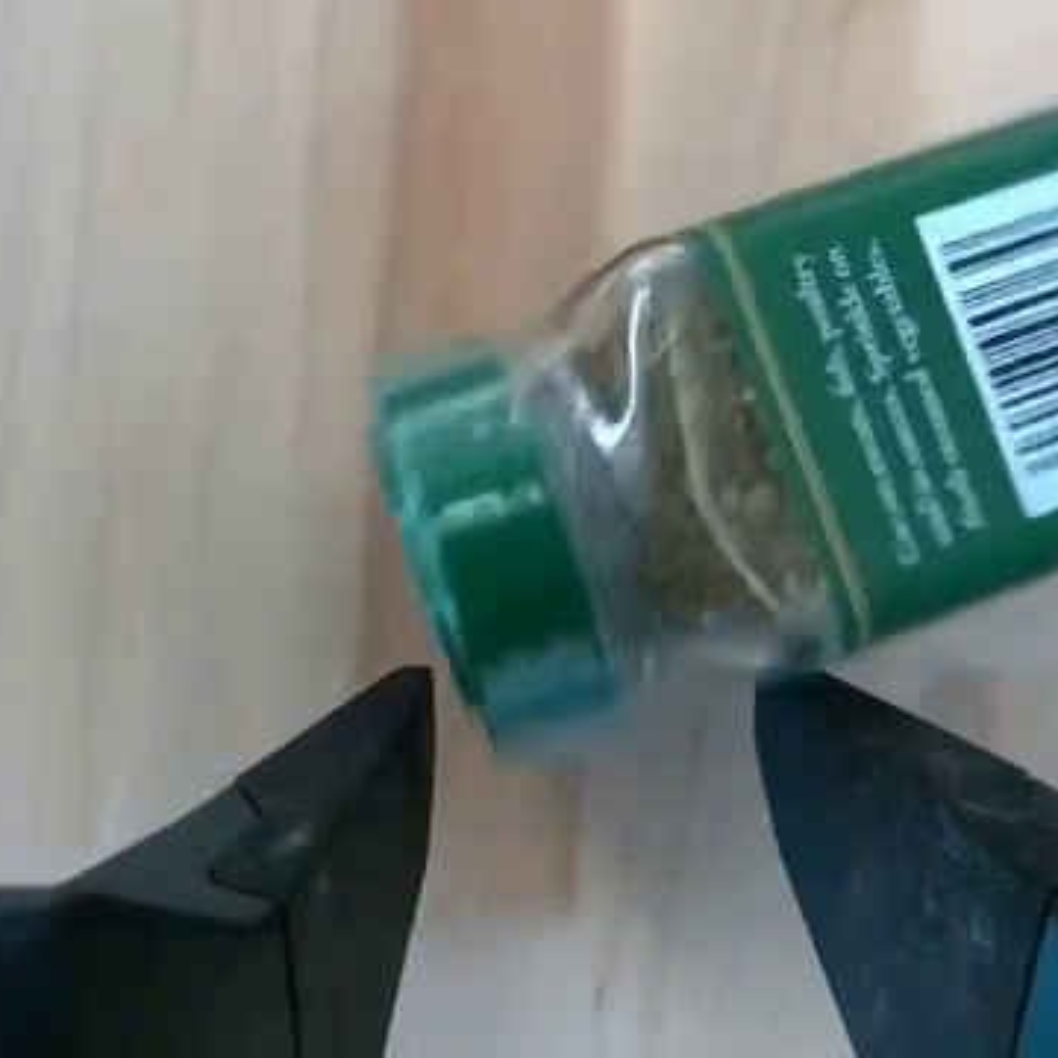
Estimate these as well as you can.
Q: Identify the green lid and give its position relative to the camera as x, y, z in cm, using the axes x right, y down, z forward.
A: -0.4, -0.7, 8.2
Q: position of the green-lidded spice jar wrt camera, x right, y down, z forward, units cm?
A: 4.0, -1.5, 8.1
